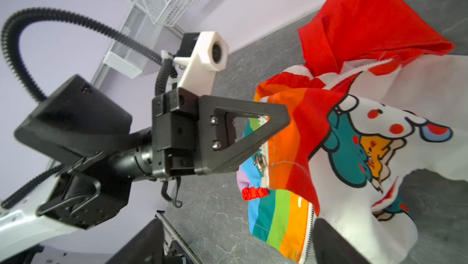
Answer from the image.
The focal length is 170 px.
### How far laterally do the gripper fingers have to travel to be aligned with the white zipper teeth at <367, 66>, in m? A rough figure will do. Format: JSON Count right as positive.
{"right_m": 0.20}

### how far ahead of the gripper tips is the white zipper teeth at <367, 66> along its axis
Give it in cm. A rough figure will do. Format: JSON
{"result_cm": 21}

